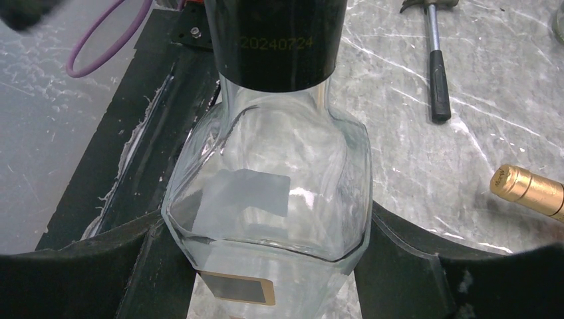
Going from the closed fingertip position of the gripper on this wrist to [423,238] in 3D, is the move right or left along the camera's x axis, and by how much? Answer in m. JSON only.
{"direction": "right", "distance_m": 0.045}

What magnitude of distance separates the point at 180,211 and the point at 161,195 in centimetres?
23.0

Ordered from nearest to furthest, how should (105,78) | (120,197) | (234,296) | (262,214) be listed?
(262,214) → (234,296) → (120,197) → (105,78)

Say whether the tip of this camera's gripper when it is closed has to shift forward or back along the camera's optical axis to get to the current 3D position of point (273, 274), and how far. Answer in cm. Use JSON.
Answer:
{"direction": "back", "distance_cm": 6.1}

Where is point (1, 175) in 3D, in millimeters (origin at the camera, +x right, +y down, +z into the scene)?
(-318, 19, 318)

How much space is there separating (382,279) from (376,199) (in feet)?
0.653

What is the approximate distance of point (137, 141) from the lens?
31.7cm

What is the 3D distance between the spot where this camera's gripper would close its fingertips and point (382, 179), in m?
0.169

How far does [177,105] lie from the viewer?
330 millimetres

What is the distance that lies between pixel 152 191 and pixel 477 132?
34.0cm

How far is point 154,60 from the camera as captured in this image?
0.351 metres

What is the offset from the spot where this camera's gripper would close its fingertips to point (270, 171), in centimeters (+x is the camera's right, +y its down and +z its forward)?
(0.1, -1.5, -6.6)

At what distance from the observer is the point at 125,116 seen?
0.328 metres

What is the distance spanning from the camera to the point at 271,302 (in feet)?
0.345

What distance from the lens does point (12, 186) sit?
31.3cm

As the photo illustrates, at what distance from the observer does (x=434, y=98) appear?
29.8cm

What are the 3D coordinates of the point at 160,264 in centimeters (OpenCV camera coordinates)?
(-4.2, 3.5, 9.5)

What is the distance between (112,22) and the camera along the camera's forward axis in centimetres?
37.7

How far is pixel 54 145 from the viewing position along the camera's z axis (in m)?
0.325

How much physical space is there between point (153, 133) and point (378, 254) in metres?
0.295

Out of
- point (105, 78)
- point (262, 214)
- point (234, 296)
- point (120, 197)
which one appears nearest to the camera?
point (262, 214)

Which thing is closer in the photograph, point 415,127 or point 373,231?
point 373,231

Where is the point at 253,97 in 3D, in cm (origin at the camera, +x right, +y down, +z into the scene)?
(-0.9, -1.7, 8.0)

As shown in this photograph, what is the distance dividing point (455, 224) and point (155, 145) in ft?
1.030

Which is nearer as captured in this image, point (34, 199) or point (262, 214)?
point (262, 214)

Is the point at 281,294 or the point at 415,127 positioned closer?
the point at 281,294

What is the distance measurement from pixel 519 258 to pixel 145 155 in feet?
1.085
